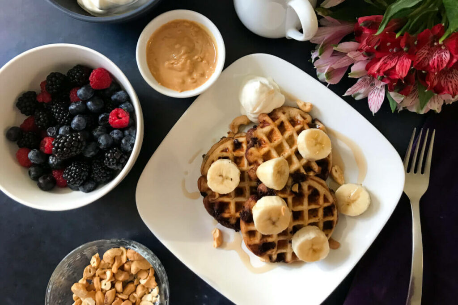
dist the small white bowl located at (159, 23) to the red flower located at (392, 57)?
202 millimeters.
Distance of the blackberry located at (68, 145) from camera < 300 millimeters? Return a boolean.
False
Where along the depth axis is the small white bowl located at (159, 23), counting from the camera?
465 millimeters.
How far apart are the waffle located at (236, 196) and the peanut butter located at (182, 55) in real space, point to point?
139 millimeters.
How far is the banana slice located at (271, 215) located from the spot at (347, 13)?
186 millimeters.
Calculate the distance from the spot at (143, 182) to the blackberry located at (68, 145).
83 millimeters.
